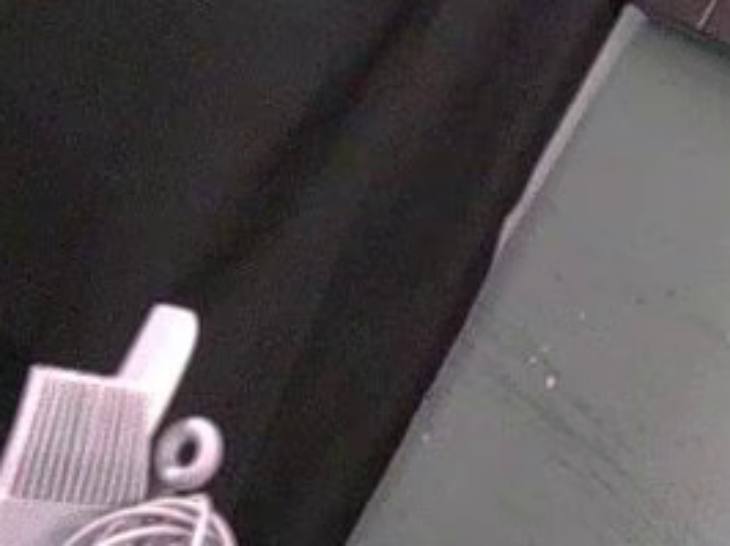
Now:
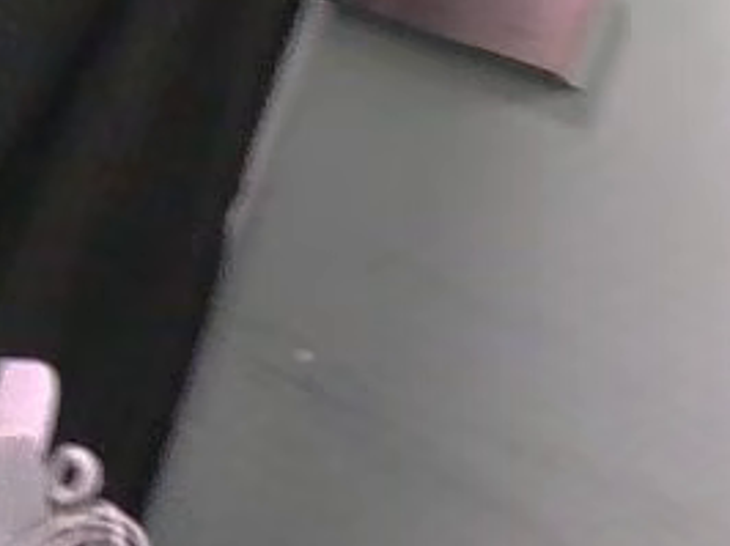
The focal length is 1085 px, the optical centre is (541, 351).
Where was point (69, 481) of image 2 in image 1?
[186, 458]
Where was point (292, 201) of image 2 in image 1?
[569, 217]
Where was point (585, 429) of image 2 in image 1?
out of view
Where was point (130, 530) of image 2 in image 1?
[215, 530]
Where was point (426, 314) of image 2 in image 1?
[687, 359]
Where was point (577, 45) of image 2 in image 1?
out of view
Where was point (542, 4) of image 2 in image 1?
out of view
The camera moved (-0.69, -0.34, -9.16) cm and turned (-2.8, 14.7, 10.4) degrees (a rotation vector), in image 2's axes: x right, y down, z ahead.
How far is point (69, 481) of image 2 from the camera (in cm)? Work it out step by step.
In image 1: (186, 458)
Lens distortion: small
With the camera's turn undone = (186, 458) rotated by (2.8, -14.7, -10.4) degrees = (-129, 512)
Parallax in x = -129 - 69 = -198 px
Pixels from centre = -129 - 541 = -670 px
Depth = (focal length * move right - pixels from centre * move ahead) / parallax = (1085 * (-0.69) - (-670) * (-9.16)) / (-198) = (-748.65 - 6137.2) / (-198) = -6885.85 / (-198) = 34.8 cm
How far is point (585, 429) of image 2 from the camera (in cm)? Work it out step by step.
In image 1: out of view, so can't triangulate
Depth by eye: about 83.9 cm
